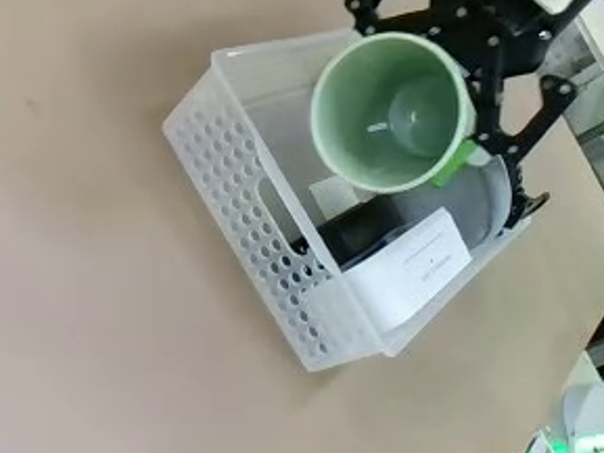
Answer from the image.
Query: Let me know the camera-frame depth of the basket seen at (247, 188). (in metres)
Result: Around 0.469 m.
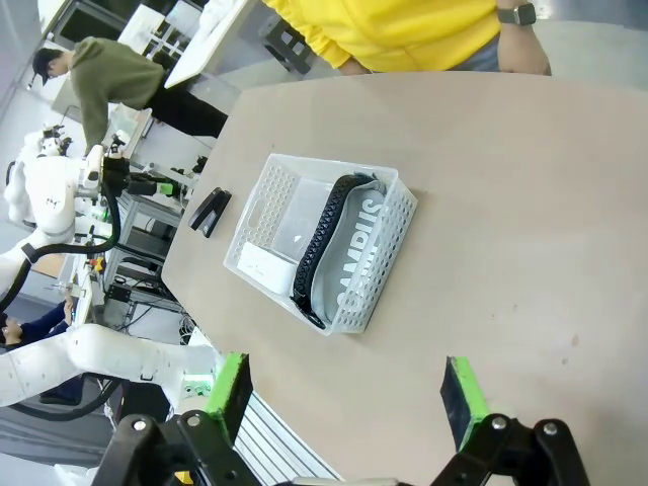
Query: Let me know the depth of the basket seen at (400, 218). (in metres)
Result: Around 0.459 m.
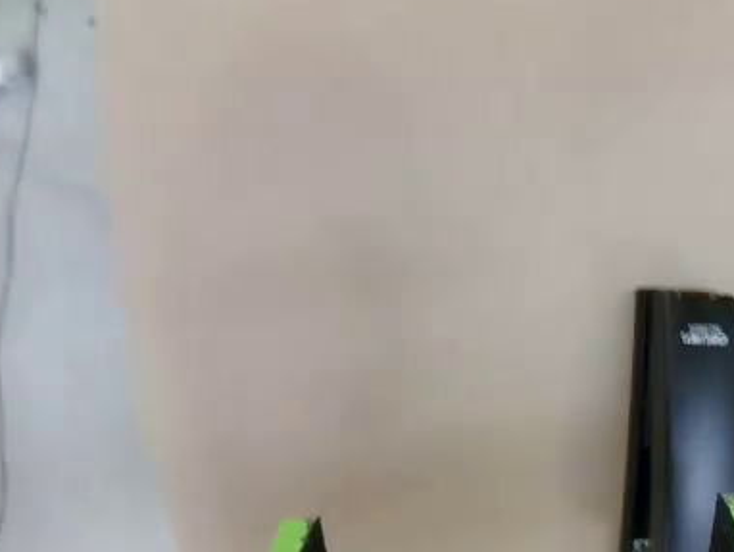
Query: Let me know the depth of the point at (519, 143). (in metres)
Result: Around 0.260 m.
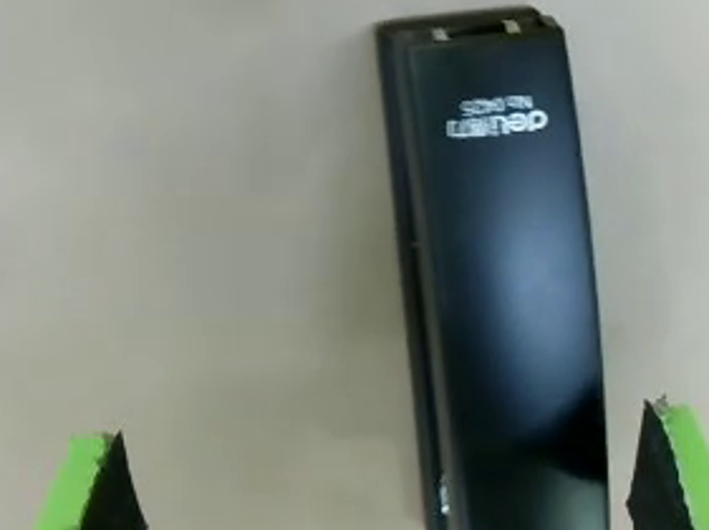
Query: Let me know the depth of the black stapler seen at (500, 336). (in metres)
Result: Around 0.152 m.
